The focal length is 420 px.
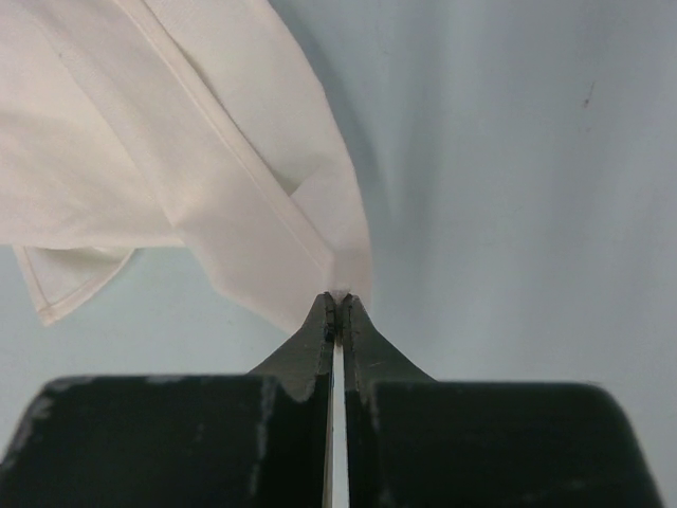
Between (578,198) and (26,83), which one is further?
(26,83)

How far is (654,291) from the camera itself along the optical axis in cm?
17.3

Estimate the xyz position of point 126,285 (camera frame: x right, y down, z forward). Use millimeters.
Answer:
(-129, 17, 245)

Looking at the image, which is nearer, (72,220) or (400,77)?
(400,77)

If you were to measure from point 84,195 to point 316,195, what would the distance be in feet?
0.450

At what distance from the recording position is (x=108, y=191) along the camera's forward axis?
0.741ft

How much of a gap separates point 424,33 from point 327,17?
4.3 centimetres

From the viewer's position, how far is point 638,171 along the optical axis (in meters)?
0.164

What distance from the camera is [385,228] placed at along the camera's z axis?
0.196m

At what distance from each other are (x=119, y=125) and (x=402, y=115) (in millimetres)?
142

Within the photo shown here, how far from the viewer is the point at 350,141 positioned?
7.50 inches

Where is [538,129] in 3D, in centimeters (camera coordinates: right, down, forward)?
(8.1, -5.3, 16.9)

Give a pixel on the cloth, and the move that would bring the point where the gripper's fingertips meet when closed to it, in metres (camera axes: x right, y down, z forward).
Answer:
(202, 159), offset (-0.069, -0.066, 0.056)

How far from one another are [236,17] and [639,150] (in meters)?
0.178

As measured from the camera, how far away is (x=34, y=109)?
223 mm

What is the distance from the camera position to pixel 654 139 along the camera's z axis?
0.160m

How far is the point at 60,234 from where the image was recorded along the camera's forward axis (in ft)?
0.776
